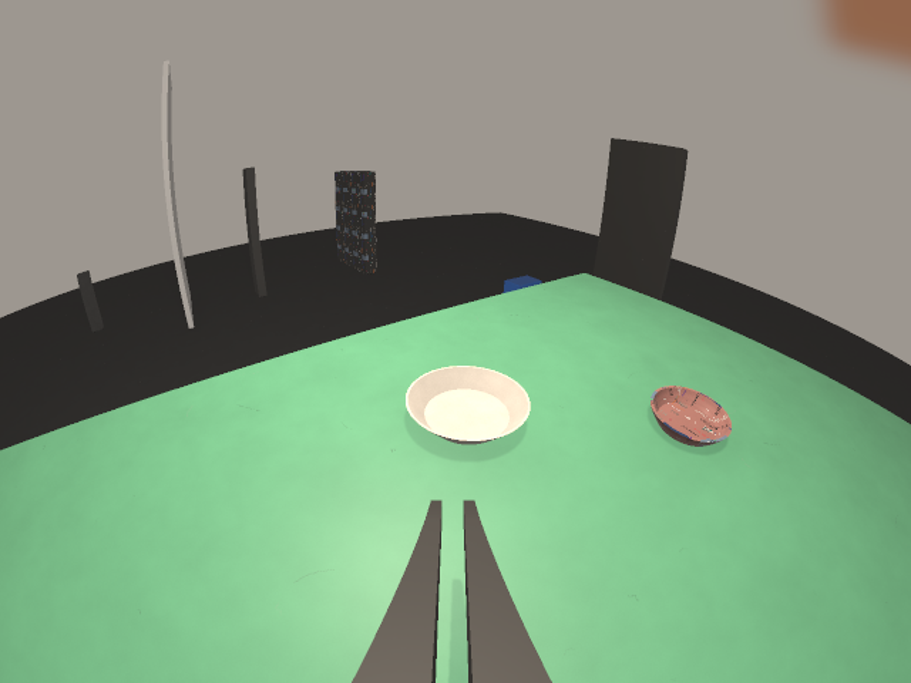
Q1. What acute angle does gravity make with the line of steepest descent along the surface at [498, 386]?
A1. 41 deg

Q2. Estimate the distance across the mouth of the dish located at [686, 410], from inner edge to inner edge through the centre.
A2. 8 cm

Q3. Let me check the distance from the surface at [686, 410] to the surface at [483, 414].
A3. 20 cm

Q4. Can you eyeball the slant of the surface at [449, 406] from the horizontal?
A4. 0 deg

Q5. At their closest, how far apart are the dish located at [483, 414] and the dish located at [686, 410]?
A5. 11 cm

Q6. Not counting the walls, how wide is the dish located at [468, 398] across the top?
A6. 9 cm

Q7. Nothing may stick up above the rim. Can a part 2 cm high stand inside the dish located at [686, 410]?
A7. No

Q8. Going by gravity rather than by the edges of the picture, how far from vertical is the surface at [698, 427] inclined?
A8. 90 deg

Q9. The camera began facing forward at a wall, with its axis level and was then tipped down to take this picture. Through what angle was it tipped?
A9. 28 deg

